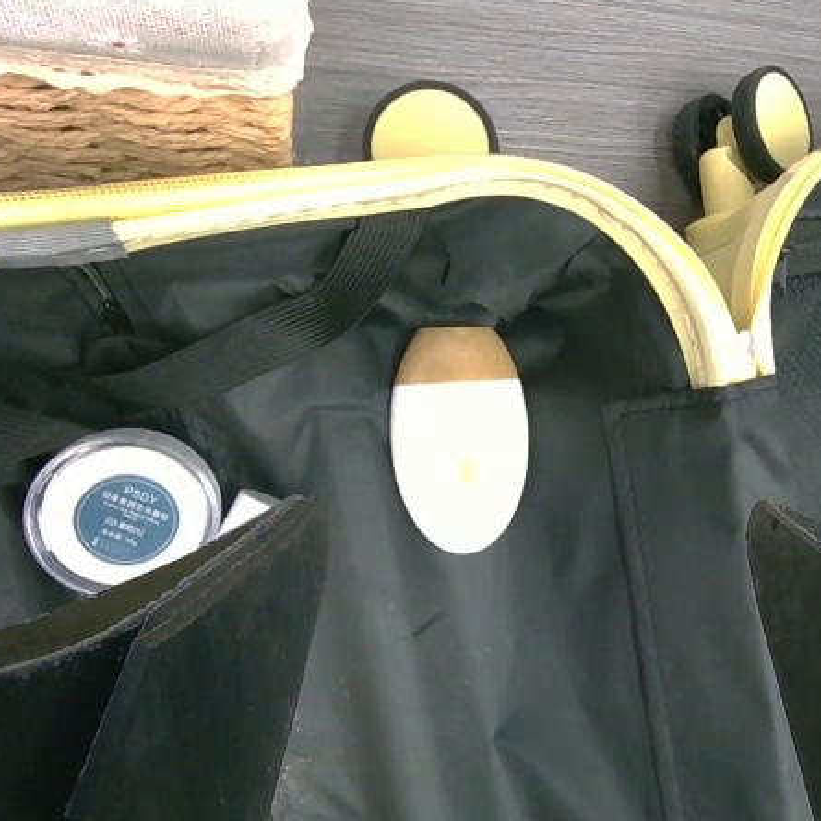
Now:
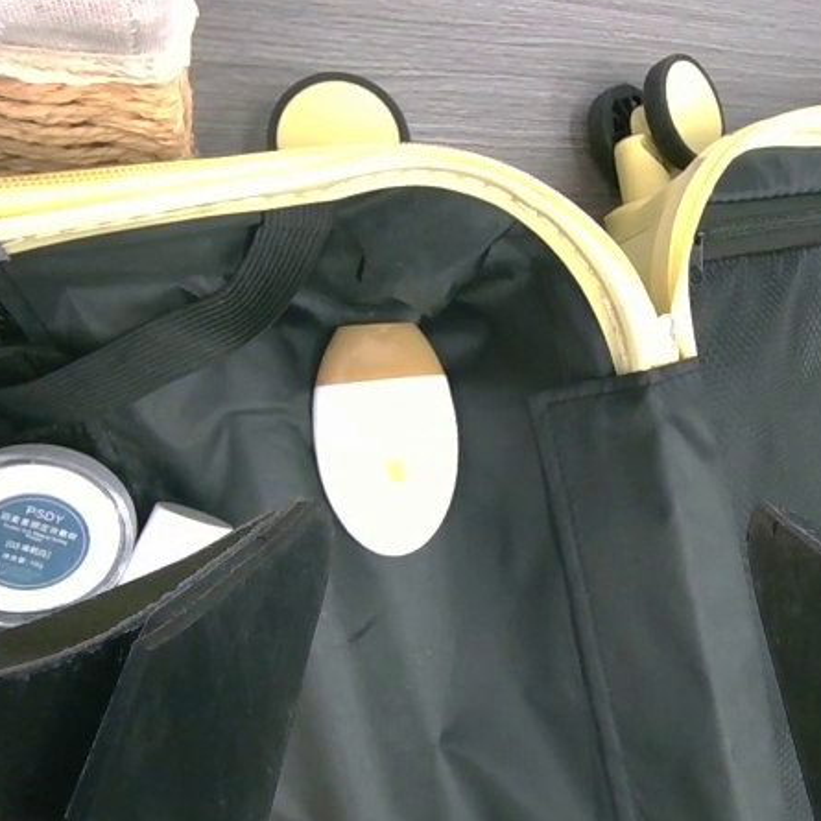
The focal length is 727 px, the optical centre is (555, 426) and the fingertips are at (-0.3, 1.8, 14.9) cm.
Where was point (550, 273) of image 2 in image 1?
[630, 285]
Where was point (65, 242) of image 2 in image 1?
[178, 242]
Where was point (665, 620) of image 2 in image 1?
[727, 637]
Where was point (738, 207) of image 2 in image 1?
out of view
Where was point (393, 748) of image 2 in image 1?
[450, 741]
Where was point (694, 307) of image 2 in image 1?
[774, 324]
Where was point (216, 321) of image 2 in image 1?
[306, 319]
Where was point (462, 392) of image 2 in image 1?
[535, 397]
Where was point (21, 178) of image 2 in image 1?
[144, 182]
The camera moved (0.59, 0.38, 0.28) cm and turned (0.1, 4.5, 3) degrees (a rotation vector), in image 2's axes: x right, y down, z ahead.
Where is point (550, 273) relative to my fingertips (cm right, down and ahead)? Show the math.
Same point in image 1: (630, 285)
Lens distortion: small
Corrected for the turn = (630, 285) rotated by (-0.1, -4.5, -3) degrees = (565, 285)
Shift in x = 565 - 550 = 15 px
Pixels from centre = 565 - 555 = 10 px
Depth = (focal length * move right - pixels from centre * move ahead) / shift = (727 * 0.59 - 10 * 0.28) / 15 = (428.93 - 2.8) / 15 = 426.13 / 15 = 28.4 cm
Right of the camera = (x - centre x) * depth / focal length = (550 - 555) * 28.4 / 727 = -0.2 cm
Down from the camera = (y - centre y) * depth / focal length = (273 - 426) * 28.4 / 727 = -6.0 cm
Offset = (right, down, depth) - fingertips = (-0.2, -6.0, 28.4) - (-0.3, 1.8, 14.9) = (0.1, -7.8, 13.5) cm
Between the fingers? no
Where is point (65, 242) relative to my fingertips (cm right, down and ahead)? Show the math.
Same point in image 1: (178, 242)
Lens distortion: small, but there's too little parallax to triangulate reliably
Estimated depth: about 21.1 cm
Right of the camera: about -14.4 cm
Down from the camera: about -5.4 cm
Offset = (right, down, depth) - fingertips = (-14.4, -5.4, 21.1) - (-0.3, 1.8, 14.9) = (-14.1, -7.2, 6.2) cm
Between the fingers? no
